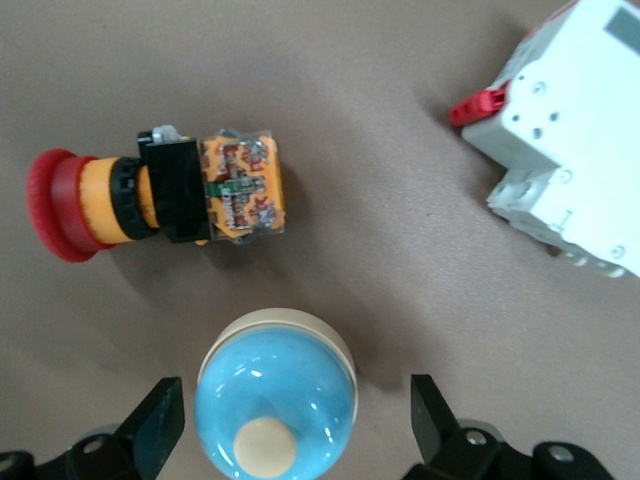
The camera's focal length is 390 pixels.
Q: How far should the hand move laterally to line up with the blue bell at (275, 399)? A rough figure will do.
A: 4 millimetres to the left
